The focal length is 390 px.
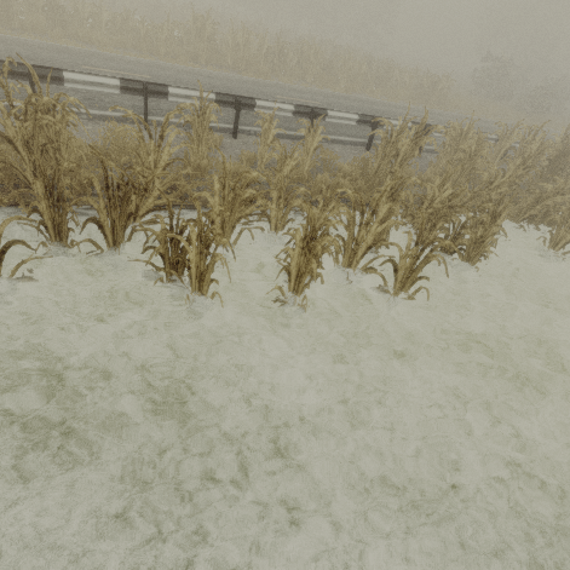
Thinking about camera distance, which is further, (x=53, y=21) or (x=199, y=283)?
(x=53, y=21)

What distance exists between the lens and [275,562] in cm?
323

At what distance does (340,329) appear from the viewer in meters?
5.75

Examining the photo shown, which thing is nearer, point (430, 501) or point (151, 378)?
point (430, 501)

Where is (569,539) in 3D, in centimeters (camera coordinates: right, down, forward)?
(289, 258, 382)

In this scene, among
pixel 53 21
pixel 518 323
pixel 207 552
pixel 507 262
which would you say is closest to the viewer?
pixel 207 552

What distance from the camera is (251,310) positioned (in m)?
5.71

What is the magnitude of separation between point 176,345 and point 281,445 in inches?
71.1

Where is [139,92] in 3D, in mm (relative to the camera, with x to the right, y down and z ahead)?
(-3062, -4087, 8326)

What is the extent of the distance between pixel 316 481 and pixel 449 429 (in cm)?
189

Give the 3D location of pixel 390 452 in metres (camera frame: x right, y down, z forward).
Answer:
(1.17, 1.84, 4.25)

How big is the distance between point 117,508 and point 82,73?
791cm

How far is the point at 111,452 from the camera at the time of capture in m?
3.71

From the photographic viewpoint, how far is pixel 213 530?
131 inches

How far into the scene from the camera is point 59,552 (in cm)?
304

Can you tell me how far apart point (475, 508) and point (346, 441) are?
143 centimetres

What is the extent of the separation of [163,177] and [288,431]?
488cm

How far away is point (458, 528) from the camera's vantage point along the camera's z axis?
3.71m

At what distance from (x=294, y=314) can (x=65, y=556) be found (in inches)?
132

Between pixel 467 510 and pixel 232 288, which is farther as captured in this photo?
pixel 232 288

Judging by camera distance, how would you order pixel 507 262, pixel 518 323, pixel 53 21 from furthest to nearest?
pixel 53 21 → pixel 507 262 → pixel 518 323

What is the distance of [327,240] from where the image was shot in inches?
198
